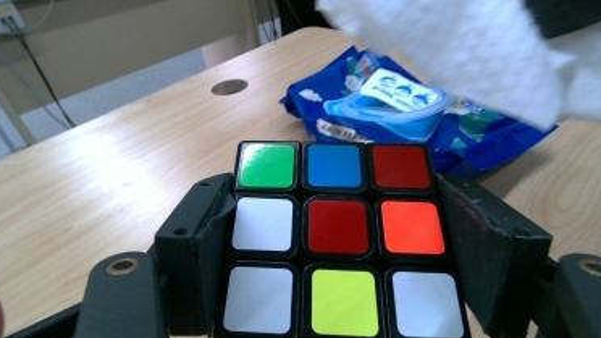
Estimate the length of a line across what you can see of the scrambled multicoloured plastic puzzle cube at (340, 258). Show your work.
Physical size ≈ 5.8 cm
Edge pixels: (225, 256), (452, 261)
Apparent size = √((452 − 225)² + (261 − 256)²) = 227 px
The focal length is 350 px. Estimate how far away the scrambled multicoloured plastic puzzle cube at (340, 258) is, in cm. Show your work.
Distance = focal length × physical size ÷ apparent size = 350 × 5.8 ÷ 227 = 8.9 cm
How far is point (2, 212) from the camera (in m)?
0.311
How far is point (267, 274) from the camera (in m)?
0.088
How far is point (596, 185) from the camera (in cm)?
25.9
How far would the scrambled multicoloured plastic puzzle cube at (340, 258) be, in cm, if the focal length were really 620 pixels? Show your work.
Distance = focal length × physical size ÷ apparent size = 620 × 5.8 ÷ 227 = 15.8 cm
